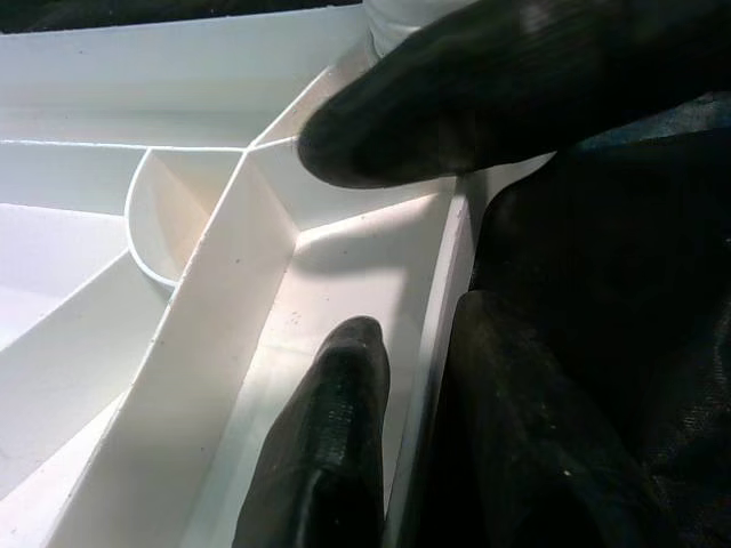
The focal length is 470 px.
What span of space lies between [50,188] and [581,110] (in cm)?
17.9

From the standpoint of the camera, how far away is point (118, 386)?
0.126 metres

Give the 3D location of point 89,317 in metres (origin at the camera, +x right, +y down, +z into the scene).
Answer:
(-0.072, 0.012, 0.119)

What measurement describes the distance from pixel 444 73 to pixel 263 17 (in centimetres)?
8.6

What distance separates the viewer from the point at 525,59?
64mm

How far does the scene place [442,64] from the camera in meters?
0.068

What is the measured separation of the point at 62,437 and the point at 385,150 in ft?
0.356

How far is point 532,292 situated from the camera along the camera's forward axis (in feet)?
0.324

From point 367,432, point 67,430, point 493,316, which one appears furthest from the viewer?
point 67,430

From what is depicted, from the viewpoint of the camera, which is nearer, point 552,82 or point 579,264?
point 552,82

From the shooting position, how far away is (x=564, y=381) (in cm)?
6.6

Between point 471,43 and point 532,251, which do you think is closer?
point 471,43

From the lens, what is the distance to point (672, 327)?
0.088 m

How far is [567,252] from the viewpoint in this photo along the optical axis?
10.1 centimetres

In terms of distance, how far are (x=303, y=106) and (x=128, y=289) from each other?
6.6 centimetres

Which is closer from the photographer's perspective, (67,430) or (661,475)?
(661,475)

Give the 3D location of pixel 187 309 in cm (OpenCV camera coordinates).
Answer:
(-4.2, 0.9, 10.8)

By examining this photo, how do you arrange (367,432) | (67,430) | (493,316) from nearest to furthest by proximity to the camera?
(367,432), (493,316), (67,430)

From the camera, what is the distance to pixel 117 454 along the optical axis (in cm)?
9.1

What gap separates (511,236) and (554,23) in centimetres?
5.4

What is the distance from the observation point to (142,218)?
0.122m

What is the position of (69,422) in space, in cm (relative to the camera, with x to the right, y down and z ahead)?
(-7.7, 3.8, 11.9)

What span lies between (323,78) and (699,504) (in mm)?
117
